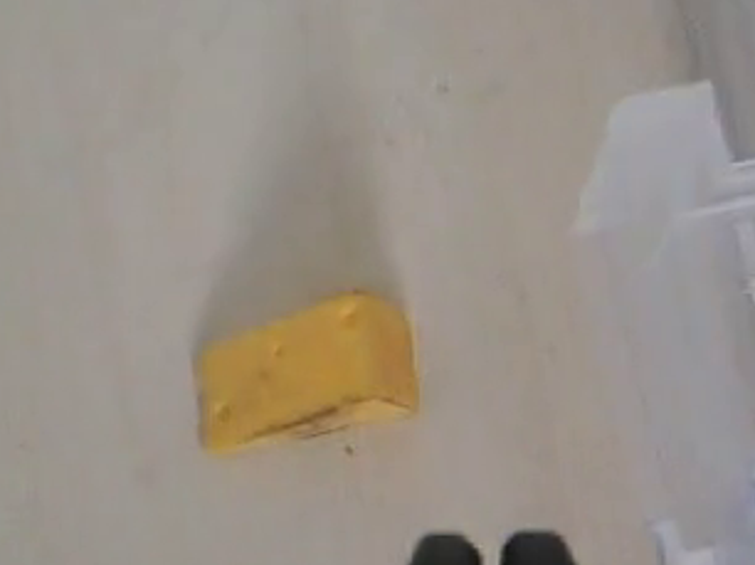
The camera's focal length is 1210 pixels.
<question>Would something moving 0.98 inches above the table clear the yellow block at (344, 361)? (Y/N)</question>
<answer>N</answer>
